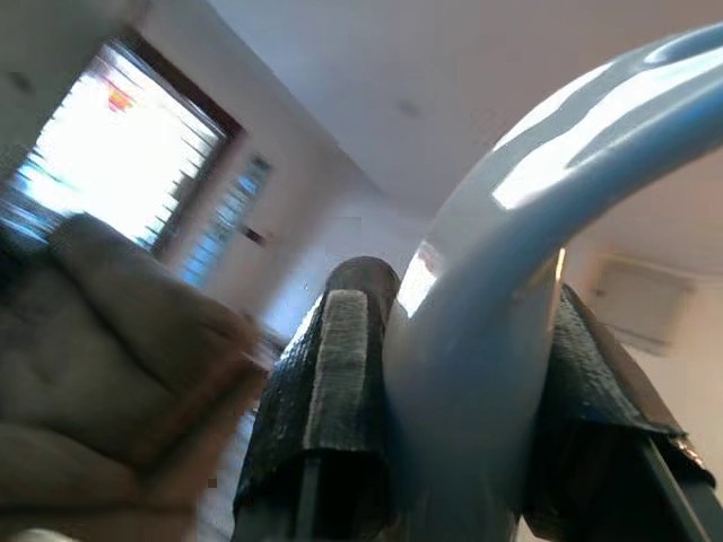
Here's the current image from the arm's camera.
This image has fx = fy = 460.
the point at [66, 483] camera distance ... 83.8 cm
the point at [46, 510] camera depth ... 82.4 cm
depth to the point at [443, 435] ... 5.8 cm
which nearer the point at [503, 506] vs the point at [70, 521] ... the point at [503, 506]
